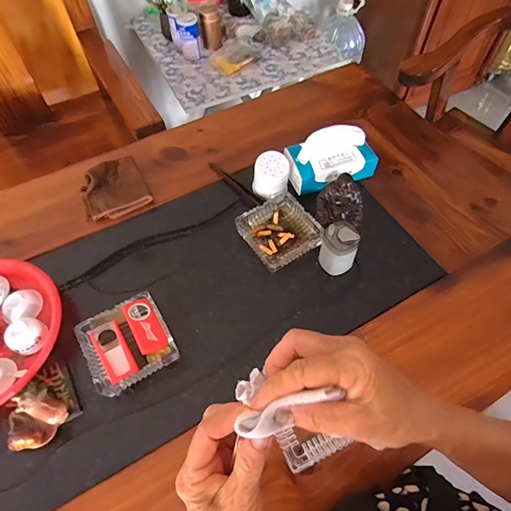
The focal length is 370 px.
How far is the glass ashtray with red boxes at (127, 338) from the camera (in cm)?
56.3
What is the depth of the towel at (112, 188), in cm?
71.5
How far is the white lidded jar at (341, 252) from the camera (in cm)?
61.7
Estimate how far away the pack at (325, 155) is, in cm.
71.7
